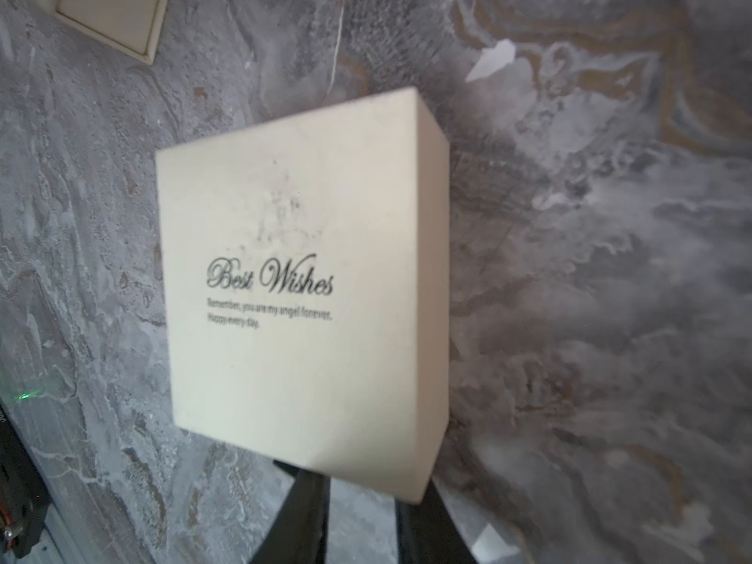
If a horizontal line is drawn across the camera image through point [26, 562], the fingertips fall above it.
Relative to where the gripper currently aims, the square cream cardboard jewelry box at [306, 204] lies 0.6 inches left and 2.7 inches up.
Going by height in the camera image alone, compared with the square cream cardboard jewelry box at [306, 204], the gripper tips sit lower.
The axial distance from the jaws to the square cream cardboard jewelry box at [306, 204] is 0.4 inches.
